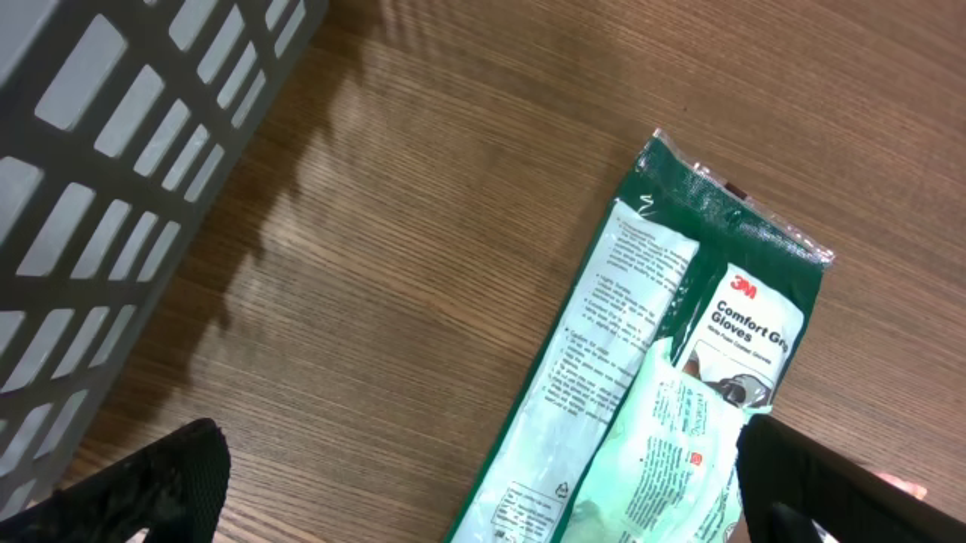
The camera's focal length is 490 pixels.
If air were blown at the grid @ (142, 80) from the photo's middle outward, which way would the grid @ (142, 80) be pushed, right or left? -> left
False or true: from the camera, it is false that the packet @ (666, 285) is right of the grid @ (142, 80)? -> false
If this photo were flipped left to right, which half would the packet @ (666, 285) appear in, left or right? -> left
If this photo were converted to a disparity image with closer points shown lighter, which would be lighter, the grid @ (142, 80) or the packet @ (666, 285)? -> the grid
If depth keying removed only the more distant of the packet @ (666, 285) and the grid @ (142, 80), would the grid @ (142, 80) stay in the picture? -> yes
